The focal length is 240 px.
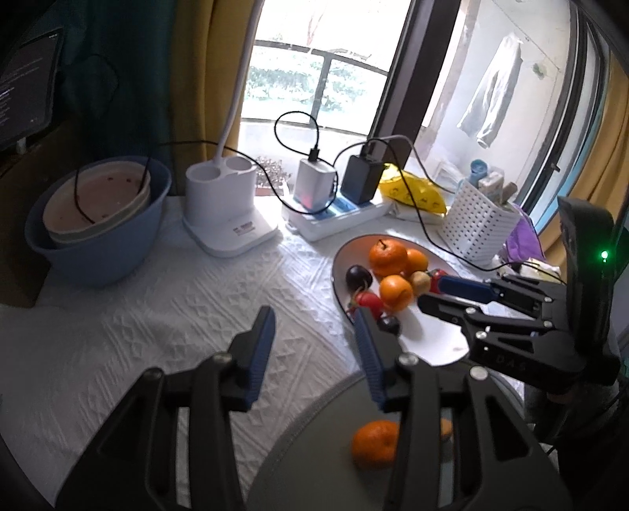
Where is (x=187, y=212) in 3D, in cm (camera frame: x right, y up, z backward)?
(-14.3, 4.7, -24.8)

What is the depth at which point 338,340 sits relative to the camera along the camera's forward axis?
0.667 feet

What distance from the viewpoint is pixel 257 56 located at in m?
1.189

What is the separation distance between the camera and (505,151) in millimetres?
1065

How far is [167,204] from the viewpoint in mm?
284

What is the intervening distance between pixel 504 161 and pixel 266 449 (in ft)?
5.729

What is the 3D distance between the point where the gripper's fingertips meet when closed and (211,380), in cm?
7.2

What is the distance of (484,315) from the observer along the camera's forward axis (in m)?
0.127

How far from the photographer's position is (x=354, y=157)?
312 millimetres

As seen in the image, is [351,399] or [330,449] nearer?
[330,449]

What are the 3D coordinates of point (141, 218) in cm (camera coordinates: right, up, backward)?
(-13.2, 2.7, -15.1)

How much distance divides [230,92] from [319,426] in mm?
325

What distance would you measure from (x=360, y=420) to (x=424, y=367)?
116mm

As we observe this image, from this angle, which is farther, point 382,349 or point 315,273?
point 315,273

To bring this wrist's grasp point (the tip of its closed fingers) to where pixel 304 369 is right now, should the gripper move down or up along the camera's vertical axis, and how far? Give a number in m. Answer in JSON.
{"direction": "down", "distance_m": 0.058}

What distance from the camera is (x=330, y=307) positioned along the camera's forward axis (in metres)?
0.231

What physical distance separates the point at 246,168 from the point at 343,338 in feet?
0.702

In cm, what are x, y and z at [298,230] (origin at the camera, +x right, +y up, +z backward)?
(-1.7, 3.0, -30.4)

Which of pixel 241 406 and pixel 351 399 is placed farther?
pixel 351 399

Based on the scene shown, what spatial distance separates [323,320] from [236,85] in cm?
23.2

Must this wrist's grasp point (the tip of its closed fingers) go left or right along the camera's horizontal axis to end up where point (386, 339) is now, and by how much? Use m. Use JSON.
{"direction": "right", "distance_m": 0.031}

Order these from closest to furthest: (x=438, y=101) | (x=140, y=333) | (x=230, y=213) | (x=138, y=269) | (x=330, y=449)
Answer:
(x=330, y=449), (x=140, y=333), (x=138, y=269), (x=230, y=213), (x=438, y=101)

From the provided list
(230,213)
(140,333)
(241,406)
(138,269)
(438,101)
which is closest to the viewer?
(241,406)

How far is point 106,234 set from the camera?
0.125 meters

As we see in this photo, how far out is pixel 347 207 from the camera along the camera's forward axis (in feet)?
1.076

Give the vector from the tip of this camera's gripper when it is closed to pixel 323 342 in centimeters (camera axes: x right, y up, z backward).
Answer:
(1.0, -4.2, -6.9)

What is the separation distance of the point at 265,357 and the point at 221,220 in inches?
8.03
